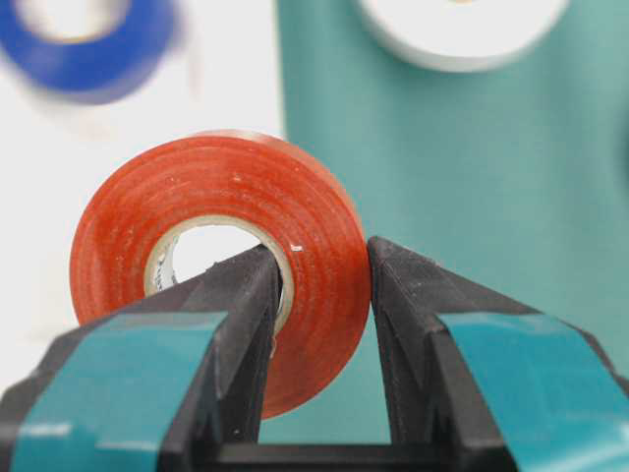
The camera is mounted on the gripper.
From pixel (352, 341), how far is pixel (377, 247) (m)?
around 0.022 m
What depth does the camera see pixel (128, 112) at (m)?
around 0.249 m
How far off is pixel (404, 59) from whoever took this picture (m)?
around 0.247 m
